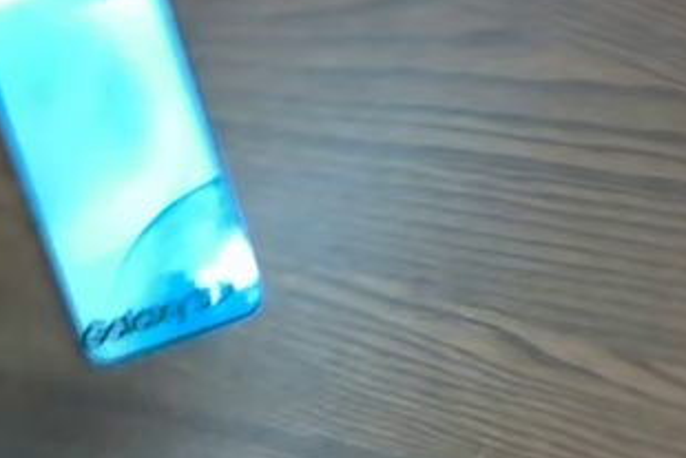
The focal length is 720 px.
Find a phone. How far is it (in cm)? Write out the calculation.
Pixel: (63, 7)
Endpoints: (19, 174), (203, 111)
Apparent size = √((203 − 19)² + (174 − 111)²) = 194 px
Actual size ≈ 7.4 cm
Distance = focal length × actual size / apparent size = 720 × 7.4 / 194 = 27.5 cm
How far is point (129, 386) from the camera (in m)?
0.29
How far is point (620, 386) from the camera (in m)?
0.33
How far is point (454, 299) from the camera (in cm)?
31.3
